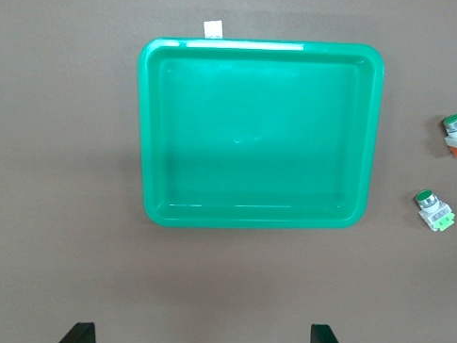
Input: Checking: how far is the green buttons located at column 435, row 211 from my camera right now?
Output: 56.3 cm, roughly.
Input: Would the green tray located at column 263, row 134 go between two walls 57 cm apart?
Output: Yes.
